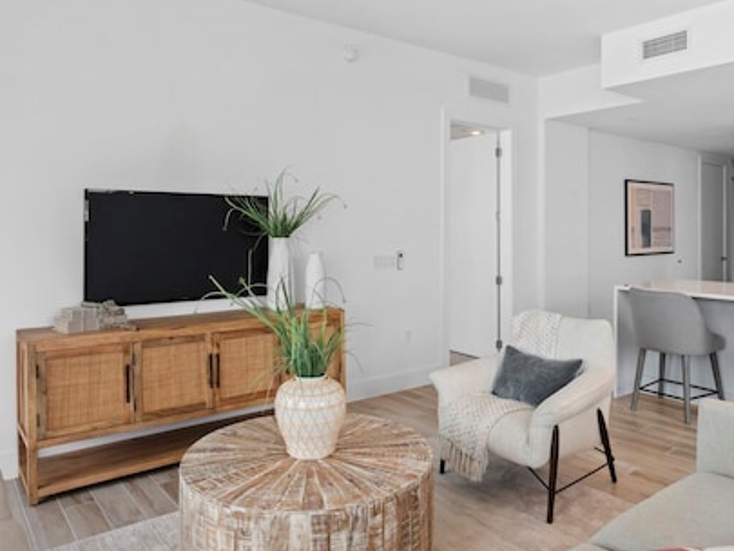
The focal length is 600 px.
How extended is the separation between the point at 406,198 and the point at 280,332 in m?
2.68

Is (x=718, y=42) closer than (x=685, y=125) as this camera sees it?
Yes

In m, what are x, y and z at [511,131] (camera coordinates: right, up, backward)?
(1.32, 1.32, -5.36)

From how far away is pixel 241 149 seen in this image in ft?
12.6

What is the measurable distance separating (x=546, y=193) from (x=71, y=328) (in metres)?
4.19

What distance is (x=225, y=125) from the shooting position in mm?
3757

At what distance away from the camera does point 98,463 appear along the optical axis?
10.5ft

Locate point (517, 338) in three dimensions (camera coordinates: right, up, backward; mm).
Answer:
(825, -337, -3292)

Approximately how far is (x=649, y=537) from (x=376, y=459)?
886mm

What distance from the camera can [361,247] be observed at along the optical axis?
4445 mm

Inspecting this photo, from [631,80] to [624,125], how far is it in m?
1.76

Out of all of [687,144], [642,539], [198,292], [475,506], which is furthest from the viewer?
[687,144]

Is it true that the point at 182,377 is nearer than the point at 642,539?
No

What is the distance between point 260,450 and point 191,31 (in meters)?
2.62

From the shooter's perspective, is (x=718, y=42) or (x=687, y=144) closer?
(x=718, y=42)

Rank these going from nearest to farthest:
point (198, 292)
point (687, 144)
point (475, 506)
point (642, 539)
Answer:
point (642, 539) → point (475, 506) → point (198, 292) → point (687, 144)

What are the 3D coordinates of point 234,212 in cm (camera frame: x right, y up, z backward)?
(-81, 39, -367)

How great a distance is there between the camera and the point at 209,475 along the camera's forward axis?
203 centimetres

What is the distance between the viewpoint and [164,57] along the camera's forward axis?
3493 millimetres

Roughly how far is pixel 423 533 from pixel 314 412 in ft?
1.78

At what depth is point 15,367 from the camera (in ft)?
10.3

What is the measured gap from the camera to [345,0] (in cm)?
375

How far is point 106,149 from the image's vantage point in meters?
3.33
